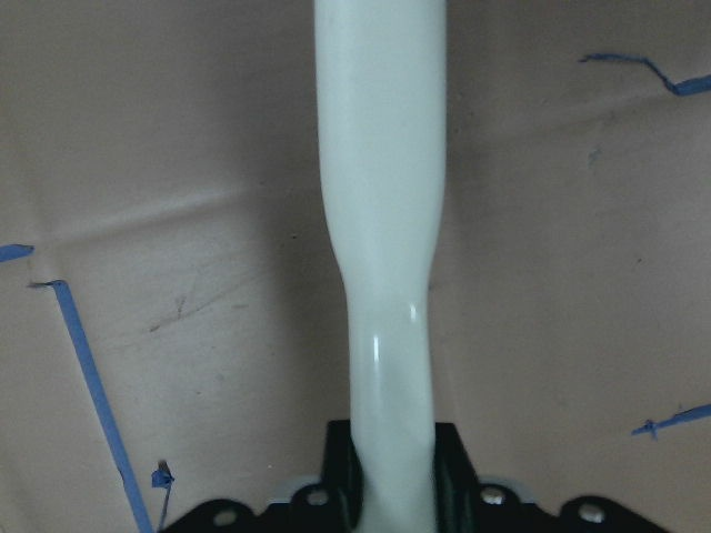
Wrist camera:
- the surface at column 331, row 129 z-depth: 152 mm
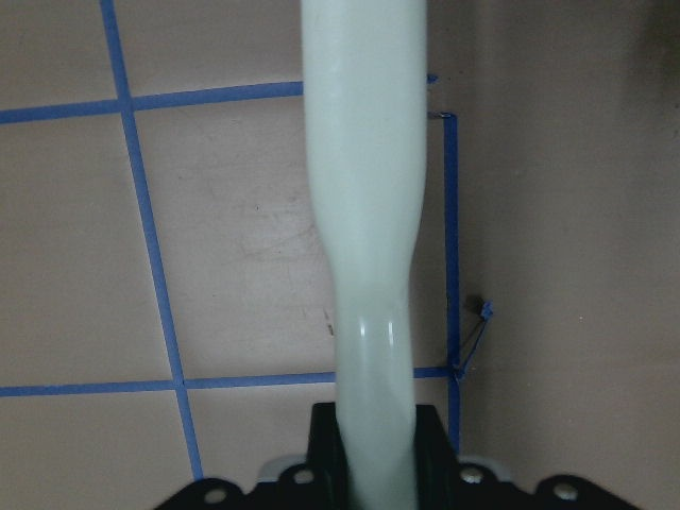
- the surface at column 599, row 442 z-depth: 435 mm
